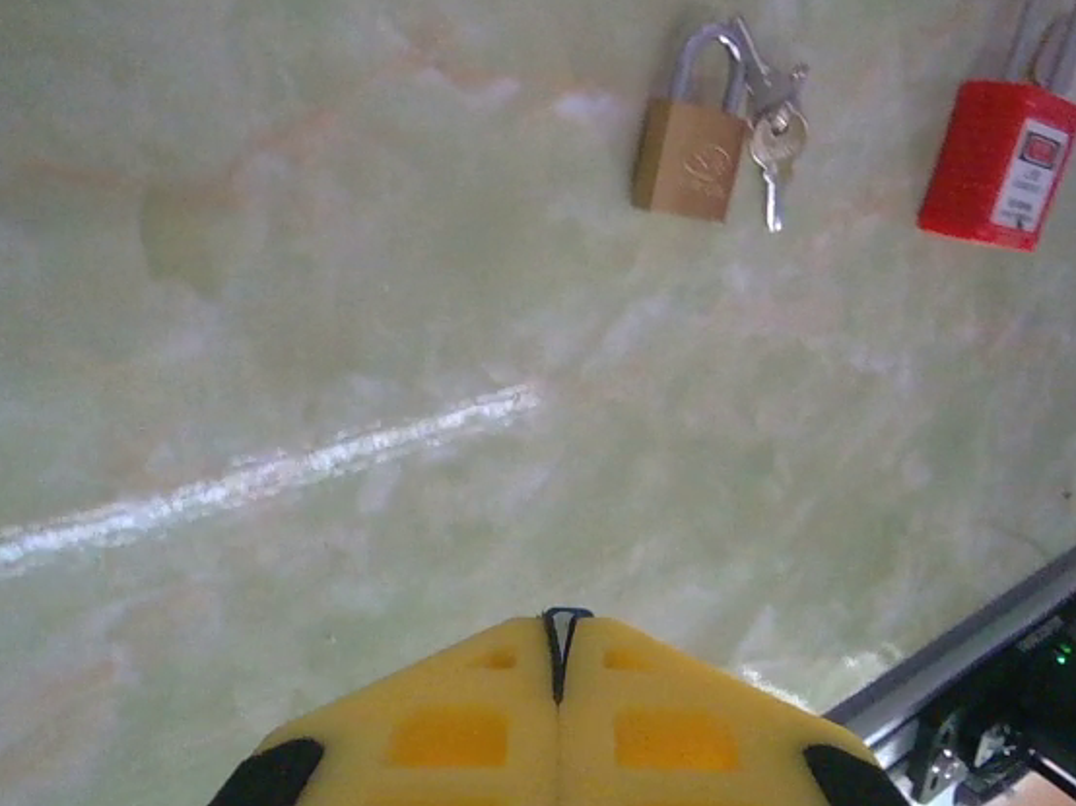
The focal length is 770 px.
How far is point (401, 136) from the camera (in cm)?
14.3
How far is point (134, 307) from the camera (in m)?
0.129
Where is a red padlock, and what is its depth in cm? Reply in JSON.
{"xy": [1010, 134], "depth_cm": 21.7}
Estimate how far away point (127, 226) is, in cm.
12.4
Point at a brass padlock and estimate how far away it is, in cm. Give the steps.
Pixel: (692, 142)
Opposite edges: (679, 214), (718, 24)
Size in pixels = √((718 − 679)² + (214 − 24)²) = 194 px
Real size ≈ 4.2 cm
Depth = focal length × real size ÷ size in pixels = 770 × 4.2 ÷ 194 = 16.7 cm
